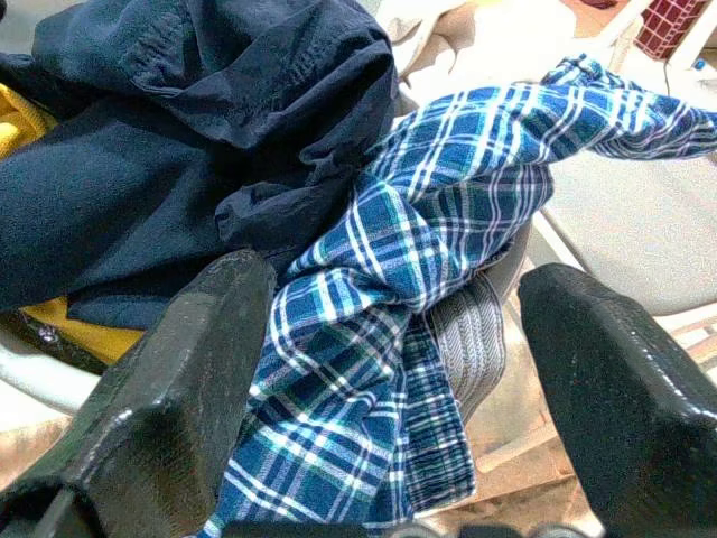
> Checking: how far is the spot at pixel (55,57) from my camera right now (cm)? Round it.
Roughly 16 cm from the viewpoint.
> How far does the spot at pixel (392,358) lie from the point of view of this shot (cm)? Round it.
The depth is 17 cm.
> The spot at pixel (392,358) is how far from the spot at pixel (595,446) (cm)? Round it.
About 10 cm.
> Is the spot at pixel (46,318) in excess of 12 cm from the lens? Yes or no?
Yes
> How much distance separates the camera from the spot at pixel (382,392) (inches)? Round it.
Roughly 6 in.
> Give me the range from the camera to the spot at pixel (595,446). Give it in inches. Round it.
Roughly 3 in.
